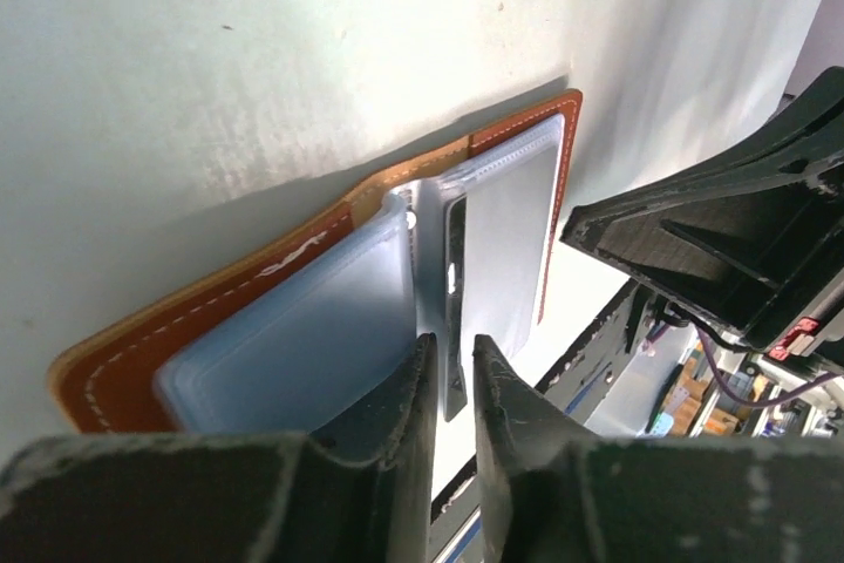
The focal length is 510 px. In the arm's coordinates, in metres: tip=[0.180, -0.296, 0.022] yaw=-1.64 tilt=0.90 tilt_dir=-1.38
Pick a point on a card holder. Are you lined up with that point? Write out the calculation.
Card holder: pixel (297, 357)
Going straight down, the gripper lands at: (447, 339)
Offset right in the picture: about -0.045 m
Offset up in the picture: about 0.029 m (as if seen from straight overhead; perspective puts the point's pixel below the landing spot)
Picture right, in the arm's axes = (cos(yaw), sin(yaw)) = (cos(-1.64), sin(-1.64)) = (-0.069, -0.998)
Picture up, in the arm's axes = (-sin(yaw), cos(yaw)) = (0.998, -0.069)
Move = offset right * picture right + offset up * picture up = -0.045 * (-0.069, -0.998) + 0.029 * (0.998, -0.069) = (0.032, 0.043) m
Target = tip + move = (0.180, -0.296) + (0.032, 0.043) = (0.212, -0.253) m
Distance to move = sqrt(0.032^2 + 0.043^2) = 0.054 m
Lined up (within 0.02 m)? 0.054 >= 0.02, so no
